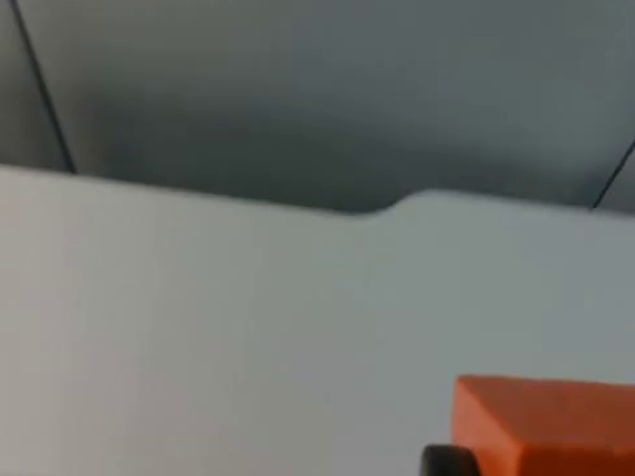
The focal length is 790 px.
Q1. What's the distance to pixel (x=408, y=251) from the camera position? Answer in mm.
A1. roughly 536mm

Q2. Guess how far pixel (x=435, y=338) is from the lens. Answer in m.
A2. roughly 0.501m

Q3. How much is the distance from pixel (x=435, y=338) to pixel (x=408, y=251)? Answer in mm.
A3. roughly 66mm

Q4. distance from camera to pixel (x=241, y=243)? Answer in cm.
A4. roughly 53.1cm

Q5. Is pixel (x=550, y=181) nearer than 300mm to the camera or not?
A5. no

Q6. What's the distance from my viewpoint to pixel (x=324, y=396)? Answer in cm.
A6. roughly 47.5cm

